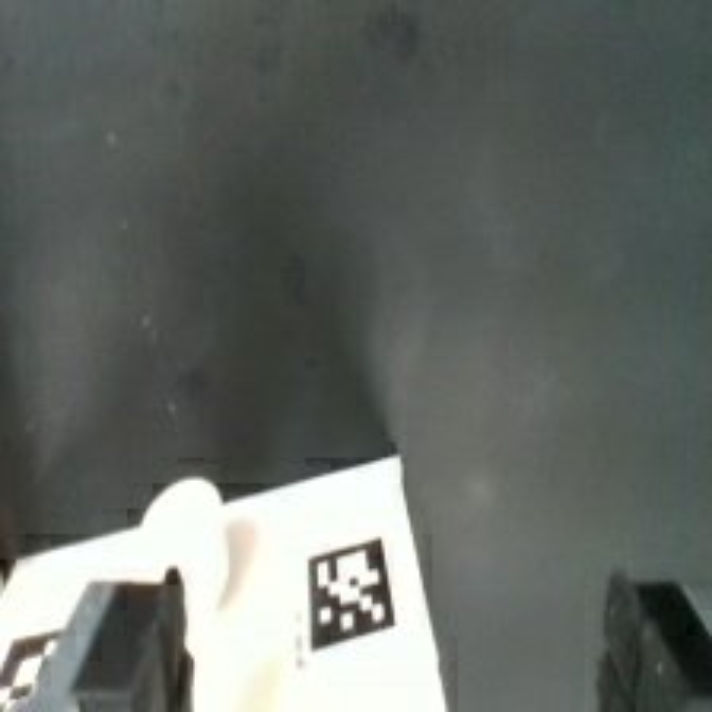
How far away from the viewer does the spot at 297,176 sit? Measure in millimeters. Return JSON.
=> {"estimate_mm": 134}
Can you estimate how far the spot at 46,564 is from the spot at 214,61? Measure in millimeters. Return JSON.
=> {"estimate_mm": 95}
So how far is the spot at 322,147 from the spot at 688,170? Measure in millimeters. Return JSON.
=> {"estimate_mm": 107}
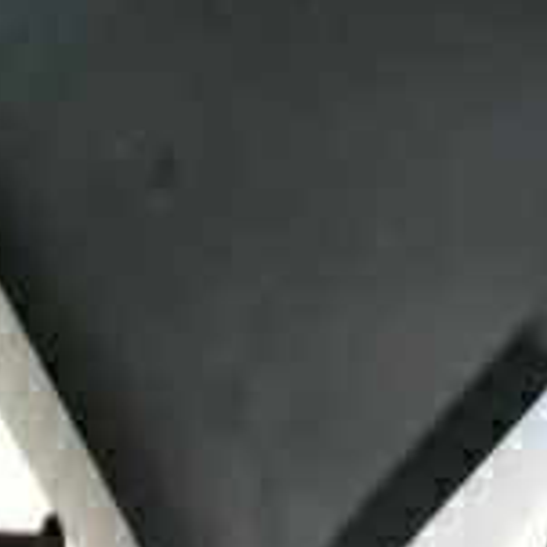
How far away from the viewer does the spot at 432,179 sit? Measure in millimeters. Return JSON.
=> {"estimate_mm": 200}
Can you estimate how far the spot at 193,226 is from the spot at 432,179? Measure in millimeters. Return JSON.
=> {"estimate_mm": 84}
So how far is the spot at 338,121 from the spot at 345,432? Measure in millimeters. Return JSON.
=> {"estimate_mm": 66}
